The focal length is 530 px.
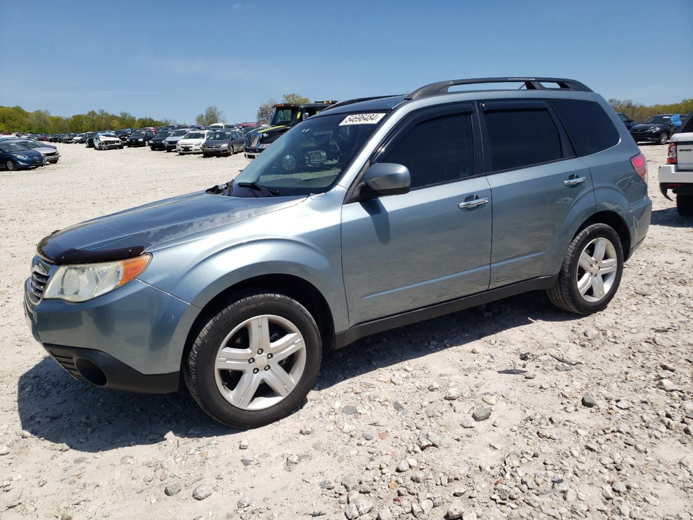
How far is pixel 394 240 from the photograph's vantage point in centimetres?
342

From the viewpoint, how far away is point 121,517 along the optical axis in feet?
8.19

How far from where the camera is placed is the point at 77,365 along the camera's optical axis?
289cm

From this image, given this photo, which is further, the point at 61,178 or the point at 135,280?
the point at 61,178

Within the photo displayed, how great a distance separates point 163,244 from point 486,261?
2232 millimetres

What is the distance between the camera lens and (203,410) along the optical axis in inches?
120

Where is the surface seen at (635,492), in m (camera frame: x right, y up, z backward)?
(1.32, -1.06, -2.44)

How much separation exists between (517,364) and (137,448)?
256 cm

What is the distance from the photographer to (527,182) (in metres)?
3.97

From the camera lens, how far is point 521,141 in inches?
161

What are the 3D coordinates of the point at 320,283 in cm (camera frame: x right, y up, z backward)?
(-16, -14, -320)

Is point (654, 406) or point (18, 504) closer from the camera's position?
point (18, 504)

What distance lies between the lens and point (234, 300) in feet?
9.66

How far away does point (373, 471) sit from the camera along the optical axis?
272 centimetres

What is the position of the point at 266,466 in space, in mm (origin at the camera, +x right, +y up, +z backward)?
(-424, -1094, -2828)

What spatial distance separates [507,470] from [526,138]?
2542 mm

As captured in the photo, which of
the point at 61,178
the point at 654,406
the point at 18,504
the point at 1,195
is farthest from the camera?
the point at 61,178

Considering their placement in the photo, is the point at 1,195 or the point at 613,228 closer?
the point at 613,228

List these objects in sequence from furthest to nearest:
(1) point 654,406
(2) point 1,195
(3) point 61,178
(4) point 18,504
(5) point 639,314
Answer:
(3) point 61,178 > (2) point 1,195 > (5) point 639,314 > (1) point 654,406 > (4) point 18,504

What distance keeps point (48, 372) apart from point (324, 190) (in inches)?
100

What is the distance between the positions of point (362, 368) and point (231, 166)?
21.4 meters

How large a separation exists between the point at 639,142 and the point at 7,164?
3313cm

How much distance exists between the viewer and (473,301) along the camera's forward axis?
3.92 m
